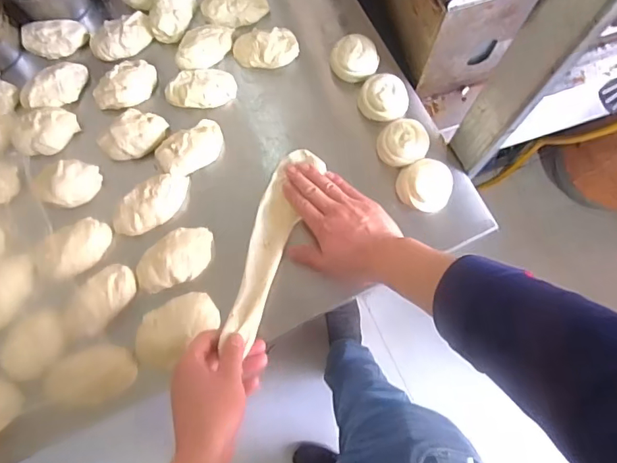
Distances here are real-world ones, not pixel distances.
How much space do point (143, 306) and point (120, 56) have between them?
37.7 cm

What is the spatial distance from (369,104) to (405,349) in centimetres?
95.9

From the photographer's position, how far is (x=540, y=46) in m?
0.410

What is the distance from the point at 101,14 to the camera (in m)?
0.773

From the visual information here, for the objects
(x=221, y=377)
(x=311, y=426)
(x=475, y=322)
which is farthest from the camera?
(x=311, y=426)

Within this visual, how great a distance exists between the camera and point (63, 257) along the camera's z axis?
62.8 cm

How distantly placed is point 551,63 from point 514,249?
4.491ft

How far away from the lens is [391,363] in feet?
4.820

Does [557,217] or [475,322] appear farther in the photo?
[557,217]

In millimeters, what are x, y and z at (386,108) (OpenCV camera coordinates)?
(107, -169, 652)

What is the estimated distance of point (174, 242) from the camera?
24.77 inches

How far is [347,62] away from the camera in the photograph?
675 millimetres

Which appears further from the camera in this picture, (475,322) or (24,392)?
(24,392)

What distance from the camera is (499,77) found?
49.5 centimetres

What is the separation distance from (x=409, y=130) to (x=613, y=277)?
1.266 meters

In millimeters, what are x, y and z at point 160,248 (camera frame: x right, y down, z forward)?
(-190, 19, 626)

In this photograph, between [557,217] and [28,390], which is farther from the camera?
[557,217]

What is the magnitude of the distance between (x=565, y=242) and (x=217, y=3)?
137.3 centimetres

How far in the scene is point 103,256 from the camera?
65.0 centimetres

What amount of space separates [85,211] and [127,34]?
0.899ft

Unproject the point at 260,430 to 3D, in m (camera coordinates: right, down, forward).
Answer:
(-0.139, 0.558, 1.461)

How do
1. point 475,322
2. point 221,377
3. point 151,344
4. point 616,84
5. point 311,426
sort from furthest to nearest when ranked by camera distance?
point 311,426 → point 616,84 → point 151,344 → point 221,377 → point 475,322

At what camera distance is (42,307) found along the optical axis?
0.620 m
